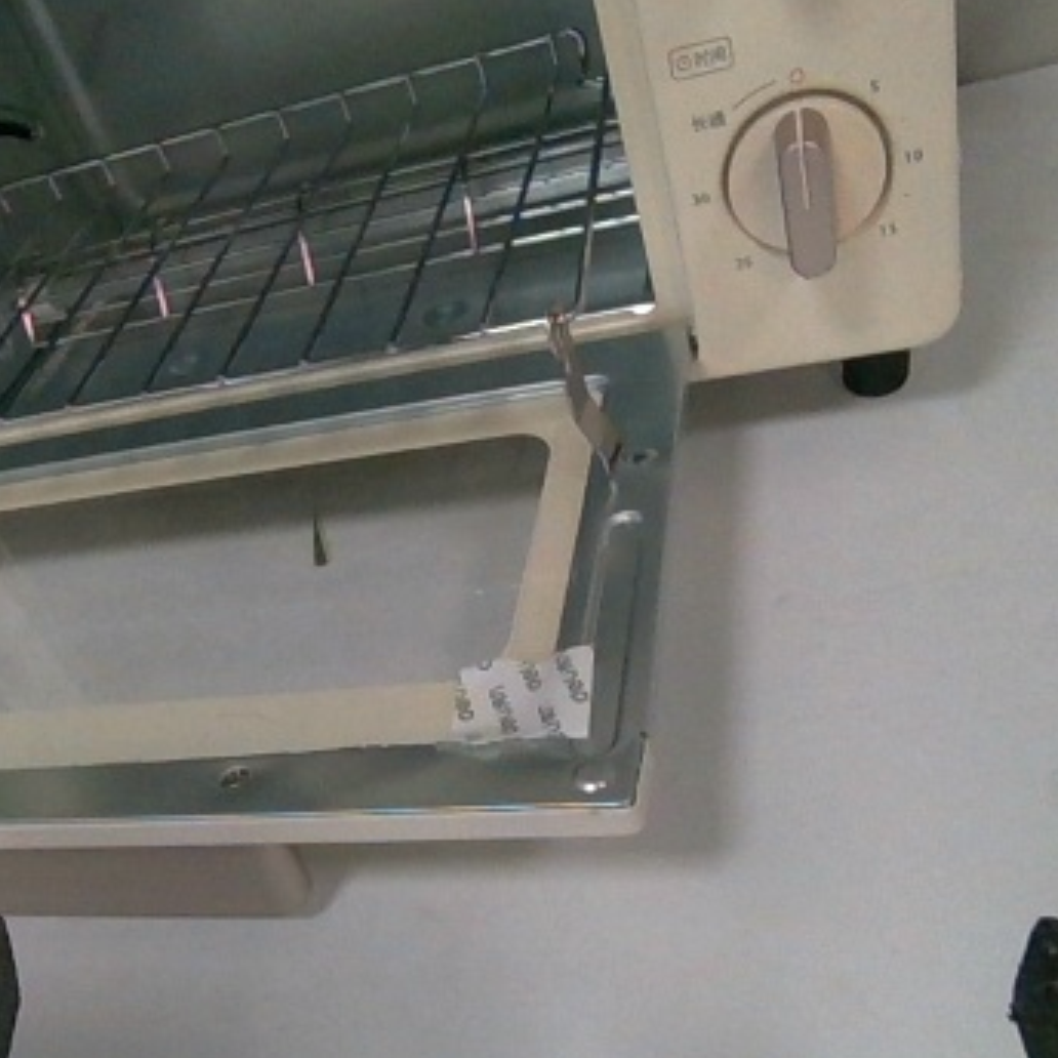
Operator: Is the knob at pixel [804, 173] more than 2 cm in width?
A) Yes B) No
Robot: A
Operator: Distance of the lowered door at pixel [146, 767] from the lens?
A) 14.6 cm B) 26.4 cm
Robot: B
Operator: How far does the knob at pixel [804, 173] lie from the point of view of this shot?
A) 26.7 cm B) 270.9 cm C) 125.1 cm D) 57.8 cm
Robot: A
